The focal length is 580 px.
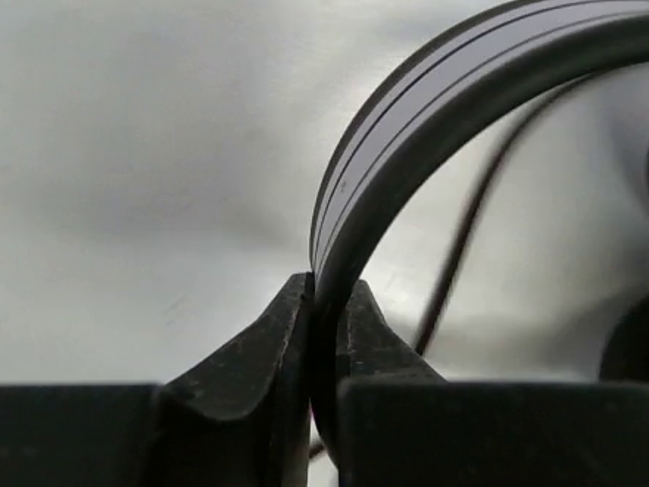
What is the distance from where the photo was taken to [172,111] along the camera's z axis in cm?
19.0

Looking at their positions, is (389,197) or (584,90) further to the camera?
(584,90)

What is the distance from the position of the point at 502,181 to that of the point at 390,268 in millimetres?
52

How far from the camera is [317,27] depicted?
0.19 metres

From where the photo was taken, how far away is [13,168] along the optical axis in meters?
0.19

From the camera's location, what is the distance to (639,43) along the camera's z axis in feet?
0.32

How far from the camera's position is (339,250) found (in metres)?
0.11

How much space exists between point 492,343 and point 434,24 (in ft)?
0.40

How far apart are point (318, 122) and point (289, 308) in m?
0.09

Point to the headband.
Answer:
(481, 75)

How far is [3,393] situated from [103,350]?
0.620ft

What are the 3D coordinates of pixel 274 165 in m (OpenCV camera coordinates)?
(-0.017, -0.027, 0.199)

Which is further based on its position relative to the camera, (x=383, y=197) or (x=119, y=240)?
(x=119, y=240)

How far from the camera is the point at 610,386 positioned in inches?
1.32

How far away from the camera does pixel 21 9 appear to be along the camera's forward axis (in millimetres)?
177

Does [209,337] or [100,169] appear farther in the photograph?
[209,337]

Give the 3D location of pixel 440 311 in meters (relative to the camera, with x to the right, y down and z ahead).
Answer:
(0.045, 0.026, 0.221)

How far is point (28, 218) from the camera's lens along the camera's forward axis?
19.6 cm
